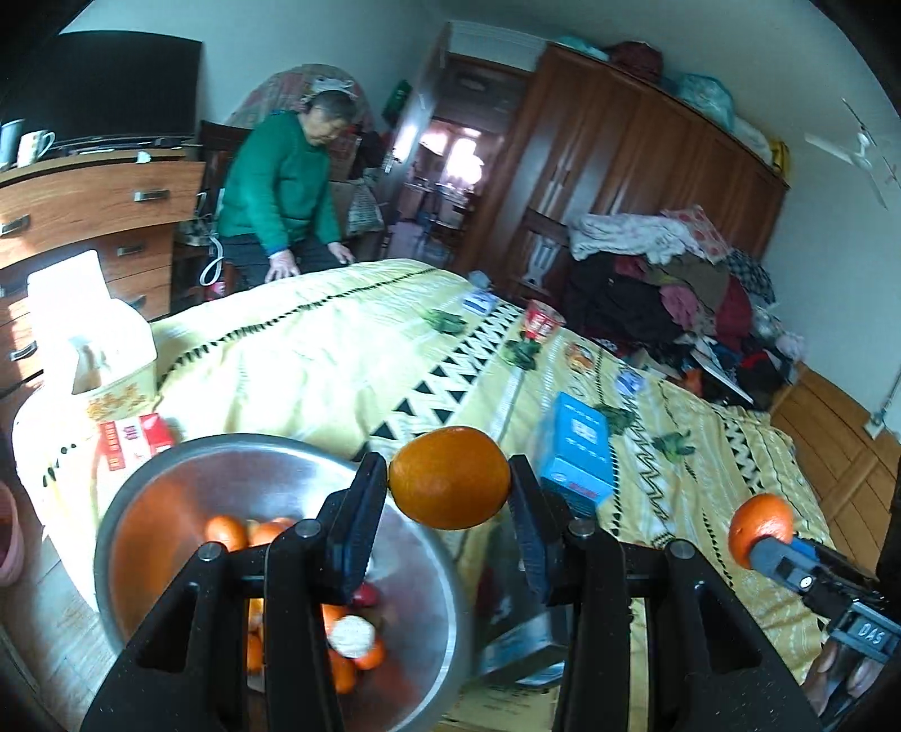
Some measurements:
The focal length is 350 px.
1. camera-relative depth of the blue box at column 574, row 453 versus the orange at column 449, row 478: farther or closer?
Farther.
2. If the fingers spread to 60 mm, is the orange at column 449, row 478 too wide for them?
No.
3. What horizontal direction, left or right, takes the metal bowl at column 248, row 476 to the orange at column 449, row 478 in this picture?
Right.
4. Which way, left or right, should the metal bowl at column 248, row 476 be dragged across the image to reach the blue box at column 574, row 453?
Right.
5. To get the metal bowl at column 248, row 476 over to the orange at column 449, row 478, would it have to move closer to the camera or farther from the camera?
Closer.
